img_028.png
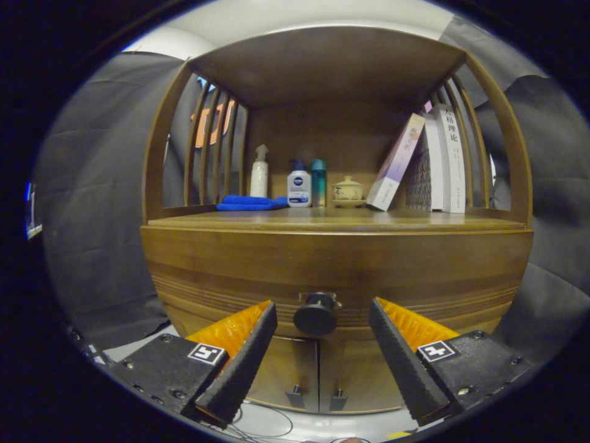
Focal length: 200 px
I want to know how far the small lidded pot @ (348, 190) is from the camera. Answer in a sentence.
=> In this image, the depth of the small lidded pot @ (348, 190) is roughly 0.418 metres.
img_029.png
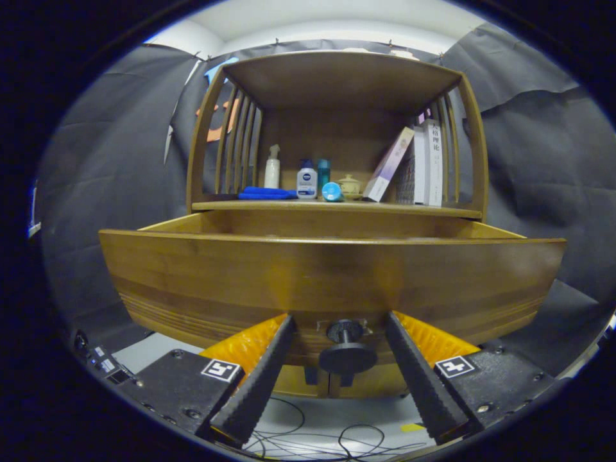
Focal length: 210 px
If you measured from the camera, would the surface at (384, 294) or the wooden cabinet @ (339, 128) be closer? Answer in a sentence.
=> Comparing how far the surface at (384, 294) and the wooden cabinet @ (339, 128) are from the camera, the nearer is the surface at (384, 294).
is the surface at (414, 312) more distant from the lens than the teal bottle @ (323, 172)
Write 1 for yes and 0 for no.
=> 0
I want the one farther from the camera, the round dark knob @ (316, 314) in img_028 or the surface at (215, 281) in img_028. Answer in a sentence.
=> When the round dark knob @ (316, 314) in img_028 and the surface at (215, 281) in img_028 are compared by camera distance, the farther is the surface at (215, 281) in img_028.
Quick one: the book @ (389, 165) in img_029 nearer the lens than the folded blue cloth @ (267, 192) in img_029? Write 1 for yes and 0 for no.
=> 1
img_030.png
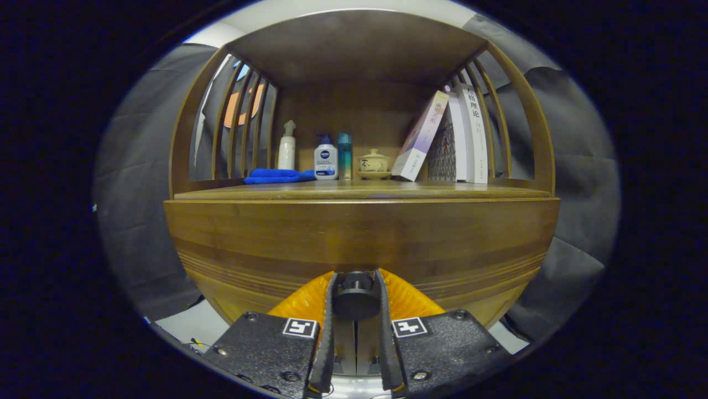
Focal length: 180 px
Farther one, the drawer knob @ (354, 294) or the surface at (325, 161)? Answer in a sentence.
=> Between the surface at (325, 161) and the drawer knob @ (354, 294), the one that lies farther from the camera is the surface at (325, 161).
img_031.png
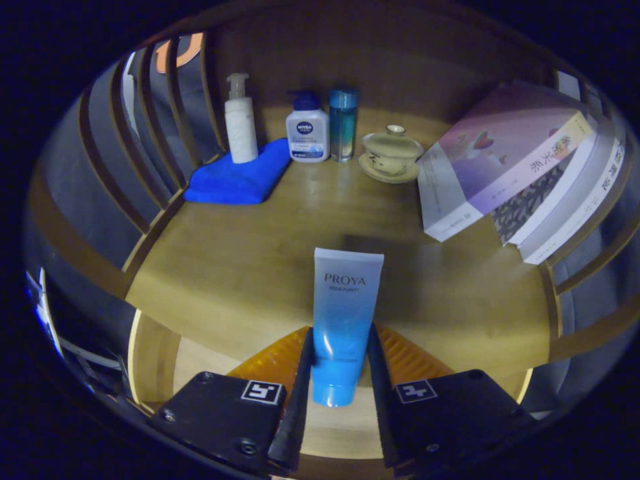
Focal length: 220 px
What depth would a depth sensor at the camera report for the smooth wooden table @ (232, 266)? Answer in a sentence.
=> From the viewpoint of this photo, the smooth wooden table @ (232, 266) is 0.205 metres away.
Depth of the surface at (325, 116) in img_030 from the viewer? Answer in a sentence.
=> The camera sees the surface at (325, 116) in img_030 at a depth of 0.452 metres.
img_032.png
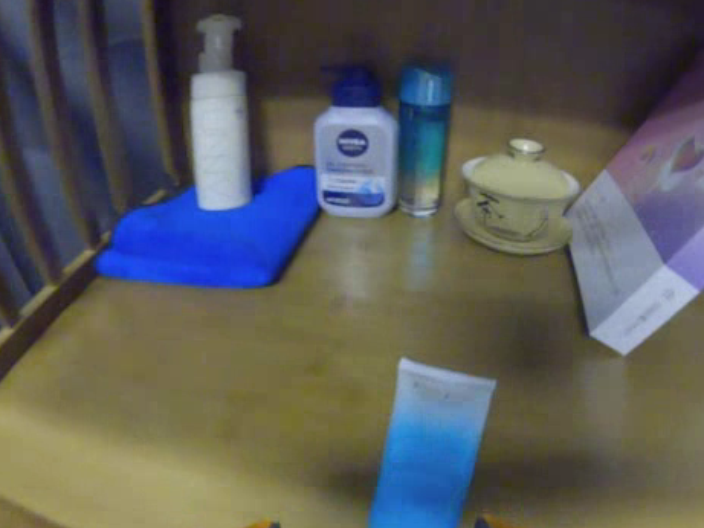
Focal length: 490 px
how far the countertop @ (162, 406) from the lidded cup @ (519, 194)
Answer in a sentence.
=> The direct distance between the countertop @ (162, 406) and the lidded cup @ (519, 194) works out to 0.253 metres.
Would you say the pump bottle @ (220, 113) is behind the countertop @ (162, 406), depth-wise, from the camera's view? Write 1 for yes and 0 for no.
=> 1
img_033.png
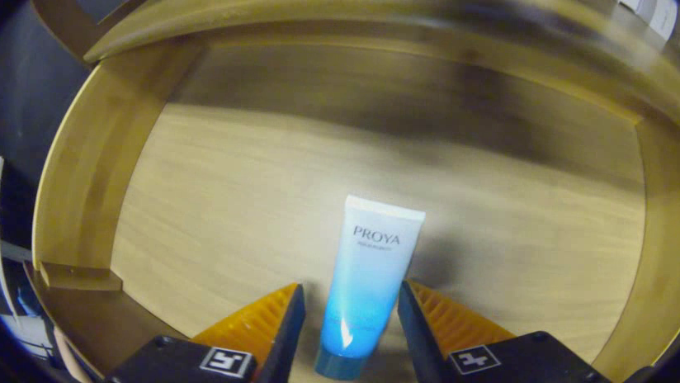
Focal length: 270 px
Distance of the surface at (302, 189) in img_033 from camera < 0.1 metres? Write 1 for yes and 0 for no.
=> 0
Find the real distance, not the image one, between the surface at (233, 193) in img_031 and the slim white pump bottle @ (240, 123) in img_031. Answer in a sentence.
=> Taking depth into account, the surface at (233, 193) in img_031 and the slim white pump bottle @ (240, 123) in img_031 are 0.127 metres apart.
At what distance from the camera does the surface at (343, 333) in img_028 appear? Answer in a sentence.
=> Looking through the camera, the surface at (343, 333) in img_028 is about 0.170 metres away.
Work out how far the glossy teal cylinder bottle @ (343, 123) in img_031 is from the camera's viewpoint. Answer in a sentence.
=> The glossy teal cylinder bottle @ (343, 123) in img_031 has a depth from the camera of 0.253 metres.
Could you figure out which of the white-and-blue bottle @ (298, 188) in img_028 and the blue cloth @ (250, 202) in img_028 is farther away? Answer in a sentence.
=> Ranking the white-and-blue bottle @ (298, 188) in img_028 and the blue cloth @ (250, 202) in img_028 by depth, the farther comes out as the white-and-blue bottle.
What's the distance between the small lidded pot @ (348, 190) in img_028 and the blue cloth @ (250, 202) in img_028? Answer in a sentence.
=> As the crow flies, the small lidded pot @ (348, 190) in img_028 to the blue cloth @ (250, 202) in img_028 is 0.214 metres.
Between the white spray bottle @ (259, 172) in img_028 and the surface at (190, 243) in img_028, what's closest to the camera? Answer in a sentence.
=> Comparing how far the white spray bottle @ (259, 172) in img_028 and the surface at (190, 243) in img_028 are from the camera, the nearer is the surface at (190, 243) in img_028.
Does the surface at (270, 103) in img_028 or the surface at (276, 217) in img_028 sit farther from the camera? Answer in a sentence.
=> Between the surface at (270, 103) in img_028 and the surface at (276, 217) in img_028, the greater distance from the camera belongs to the surface at (270, 103) in img_028.
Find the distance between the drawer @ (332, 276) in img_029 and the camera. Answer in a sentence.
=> The drawer @ (332, 276) in img_029 is at a depth of 0.131 metres.
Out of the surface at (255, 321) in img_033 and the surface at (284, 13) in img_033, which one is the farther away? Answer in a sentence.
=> Between the surface at (255, 321) in img_033 and the surface at (284, 13) in img_033, the more distant from the lens is the surface at (255, 321) in img_033.
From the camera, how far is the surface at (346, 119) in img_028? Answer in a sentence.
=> Measured from the camera, the surface at (346, 119) in img_028 is 0.473 metres away.
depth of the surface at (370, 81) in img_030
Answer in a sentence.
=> The distance between the lens and the surface at (370, 81) in img_030 is 0.427 metres.
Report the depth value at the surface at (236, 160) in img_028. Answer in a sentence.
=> Measured from the camera, the surface at (236, 160) in img_028 is 0.527 metres away.
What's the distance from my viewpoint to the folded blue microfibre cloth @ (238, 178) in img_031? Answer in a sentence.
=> Seen from the camera, the folded blue microfibre cloth @ (238, 178) in img_031 lies at a depth of 0.264 metres.
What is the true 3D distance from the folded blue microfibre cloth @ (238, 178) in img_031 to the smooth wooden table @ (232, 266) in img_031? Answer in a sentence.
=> The straight-line distance between the folded blue microfibre cloth @ (238, 178) in img_031 and the smooth wooden table @ (232, 266) in img_031 is 0.139 metres.
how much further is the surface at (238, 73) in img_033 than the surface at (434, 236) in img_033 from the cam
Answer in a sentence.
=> The surface at (238, 73) in img_033 is more remote from the camera than the surface at (434, 236) in img_033 by 0.068 metres.
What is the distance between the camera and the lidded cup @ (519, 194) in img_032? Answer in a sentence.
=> The camera sees the lidded cup @ (519, 194) in img_032 at a depth of 0.301 metres.
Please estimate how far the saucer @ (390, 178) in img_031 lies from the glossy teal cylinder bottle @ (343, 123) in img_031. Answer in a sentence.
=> distance from the saucer @ (390, 178) in img_031 to the glossy teal cylinder bottle @ (343, 123) in img_031 is roughly 0.110 metres
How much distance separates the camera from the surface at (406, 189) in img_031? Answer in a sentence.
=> The surface at (406, 189) in img_031 sits 0.265 metres from the camera.
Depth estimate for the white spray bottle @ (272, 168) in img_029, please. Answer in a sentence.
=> The distance between the lens and the white spray bottle @ (272, 168) in img_029 is 0.600 metres.
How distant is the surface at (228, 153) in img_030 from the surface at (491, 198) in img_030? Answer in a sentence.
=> The surface at (228, 153) in img_030 lies at a distance from the surface at (491, 198) in img_030 of about 0.431 metres.
